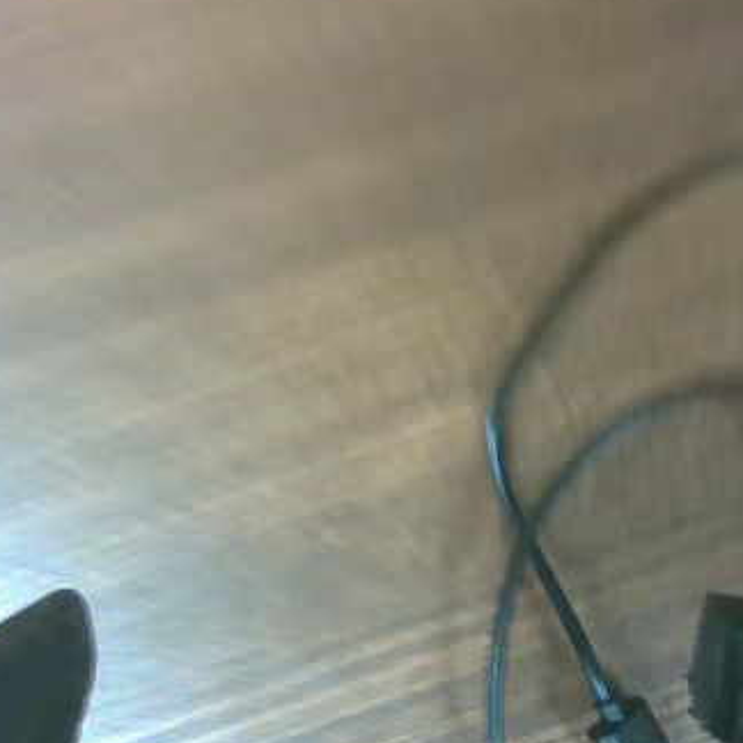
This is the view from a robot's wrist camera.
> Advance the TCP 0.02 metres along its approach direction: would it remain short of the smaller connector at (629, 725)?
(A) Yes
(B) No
A
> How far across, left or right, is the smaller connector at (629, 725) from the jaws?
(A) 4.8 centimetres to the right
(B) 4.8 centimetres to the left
A
